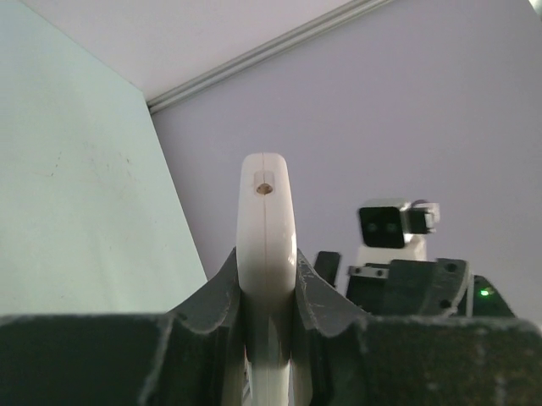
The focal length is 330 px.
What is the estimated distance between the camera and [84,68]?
606 millimetres

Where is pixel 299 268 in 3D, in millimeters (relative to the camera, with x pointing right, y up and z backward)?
(9, -23, -122)

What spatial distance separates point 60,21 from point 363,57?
63.6 centimetres

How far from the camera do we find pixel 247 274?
9.2 centimetres

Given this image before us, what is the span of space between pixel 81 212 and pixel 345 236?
542 mm

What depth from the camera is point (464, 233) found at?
0.728m

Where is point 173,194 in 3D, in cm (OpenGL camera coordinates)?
(-23.3, 2.7, -76.5)

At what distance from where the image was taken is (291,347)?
0.109m

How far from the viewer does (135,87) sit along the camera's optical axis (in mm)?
800

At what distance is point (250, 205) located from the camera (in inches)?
3.90

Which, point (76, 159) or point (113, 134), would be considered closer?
point (76, 159)

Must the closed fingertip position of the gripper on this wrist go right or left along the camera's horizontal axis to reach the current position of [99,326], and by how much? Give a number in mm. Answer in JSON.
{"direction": "left", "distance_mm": 16}

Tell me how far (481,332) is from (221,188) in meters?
0.821

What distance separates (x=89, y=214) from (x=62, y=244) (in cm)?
7.7

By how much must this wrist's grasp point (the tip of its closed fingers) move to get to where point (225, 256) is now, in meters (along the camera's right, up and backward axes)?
(-0.117, -0.109, -0.670)

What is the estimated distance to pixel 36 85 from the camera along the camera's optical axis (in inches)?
18.42

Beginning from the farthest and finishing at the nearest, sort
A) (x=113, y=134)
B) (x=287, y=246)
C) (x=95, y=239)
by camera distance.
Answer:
(x=113, y=134) > (x=95, y=239) > (x=287, y=246)

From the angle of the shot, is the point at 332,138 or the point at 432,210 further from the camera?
the point at 332,138

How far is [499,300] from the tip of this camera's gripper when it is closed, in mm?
238

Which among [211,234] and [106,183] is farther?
[211,234]

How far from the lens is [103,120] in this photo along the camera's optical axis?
23.70 inches

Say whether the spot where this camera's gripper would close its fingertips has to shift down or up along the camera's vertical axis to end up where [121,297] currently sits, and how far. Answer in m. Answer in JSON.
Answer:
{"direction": "down", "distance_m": 0.111}

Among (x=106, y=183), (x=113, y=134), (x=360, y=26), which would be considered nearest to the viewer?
(x=106, y=183)

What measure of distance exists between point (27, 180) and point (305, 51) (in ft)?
2.238

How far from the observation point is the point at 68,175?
17.95 inches

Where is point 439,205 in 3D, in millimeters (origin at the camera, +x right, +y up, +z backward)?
(375, 1, -742)

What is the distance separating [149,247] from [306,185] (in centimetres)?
38.9
